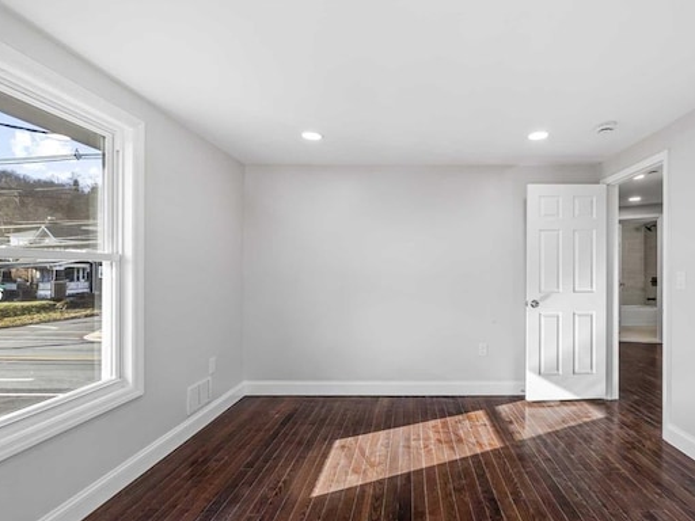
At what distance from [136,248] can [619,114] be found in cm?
337

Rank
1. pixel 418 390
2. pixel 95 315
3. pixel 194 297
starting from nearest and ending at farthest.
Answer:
pixel 95 315
pixel 194 297
pixel 418 390

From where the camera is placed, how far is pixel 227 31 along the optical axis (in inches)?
74.1

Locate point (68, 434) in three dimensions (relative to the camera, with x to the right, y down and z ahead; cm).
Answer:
(-139, 88, 210)

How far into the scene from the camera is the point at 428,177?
409 cm

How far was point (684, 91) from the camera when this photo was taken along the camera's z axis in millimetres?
2256

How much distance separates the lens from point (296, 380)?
164 inches

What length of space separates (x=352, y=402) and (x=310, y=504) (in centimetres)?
173

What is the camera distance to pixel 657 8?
1.55 m

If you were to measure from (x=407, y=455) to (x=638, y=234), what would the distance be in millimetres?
8371

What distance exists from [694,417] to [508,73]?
2.59 metres

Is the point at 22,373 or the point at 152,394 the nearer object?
the point at 22,373

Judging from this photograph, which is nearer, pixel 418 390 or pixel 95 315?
pixel 95 315

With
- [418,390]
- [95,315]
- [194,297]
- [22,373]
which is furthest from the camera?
[418,390]

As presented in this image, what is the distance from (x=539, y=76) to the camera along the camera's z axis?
2.15m

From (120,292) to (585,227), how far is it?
3.97 metres

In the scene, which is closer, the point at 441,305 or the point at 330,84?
the point at 330,84

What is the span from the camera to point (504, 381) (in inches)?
155

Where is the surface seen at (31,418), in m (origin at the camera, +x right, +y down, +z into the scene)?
(-1.45, 0.74, 1.95)

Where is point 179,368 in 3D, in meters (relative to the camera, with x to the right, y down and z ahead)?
(-1.24, 0.81, 3.06)

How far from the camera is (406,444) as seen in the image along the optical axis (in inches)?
113

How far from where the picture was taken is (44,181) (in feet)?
7.03

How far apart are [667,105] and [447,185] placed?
6.40 feet
